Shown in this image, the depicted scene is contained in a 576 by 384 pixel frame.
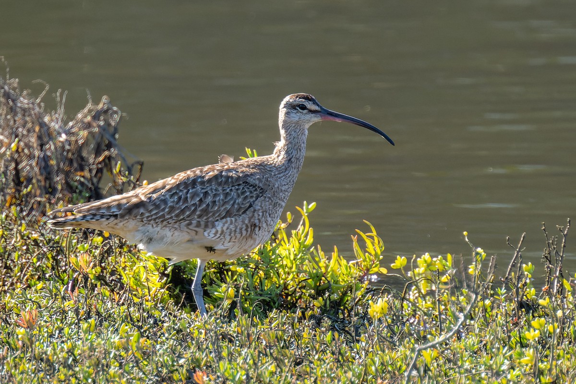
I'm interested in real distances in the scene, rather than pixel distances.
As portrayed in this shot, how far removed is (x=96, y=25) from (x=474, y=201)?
22839 mm

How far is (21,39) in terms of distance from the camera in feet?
136

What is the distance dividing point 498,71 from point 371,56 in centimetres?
402

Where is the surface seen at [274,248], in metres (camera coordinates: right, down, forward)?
(-0.11, 0.44, 13.12)

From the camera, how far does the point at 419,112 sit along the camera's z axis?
96.2 feet

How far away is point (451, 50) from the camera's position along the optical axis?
37.2 metres

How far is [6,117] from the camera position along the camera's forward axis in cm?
1602

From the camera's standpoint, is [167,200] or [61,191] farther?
[61,191]

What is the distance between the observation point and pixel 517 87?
104 ft

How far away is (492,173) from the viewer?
2339 centimetres

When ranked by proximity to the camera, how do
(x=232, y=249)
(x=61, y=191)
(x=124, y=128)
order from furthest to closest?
(x=124, y=128) > (x=61, y=191) > (x=232, y=249)

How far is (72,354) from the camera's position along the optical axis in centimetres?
937

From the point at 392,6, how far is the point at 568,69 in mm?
12387

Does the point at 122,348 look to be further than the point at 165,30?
No

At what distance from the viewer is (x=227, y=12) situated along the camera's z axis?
44562 millimetres

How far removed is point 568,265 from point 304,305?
16.4 feet

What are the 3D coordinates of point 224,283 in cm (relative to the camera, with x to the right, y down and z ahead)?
(-48, 70, 1293)

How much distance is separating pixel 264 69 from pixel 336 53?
2934 mm

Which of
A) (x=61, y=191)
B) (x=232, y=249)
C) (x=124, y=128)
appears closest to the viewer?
(x=232, y=249)

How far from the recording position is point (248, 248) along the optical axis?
12.4m

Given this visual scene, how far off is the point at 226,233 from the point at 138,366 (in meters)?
3.77

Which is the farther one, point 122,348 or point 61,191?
point 61,191

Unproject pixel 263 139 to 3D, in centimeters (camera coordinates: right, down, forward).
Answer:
(-39, -84, 2687)
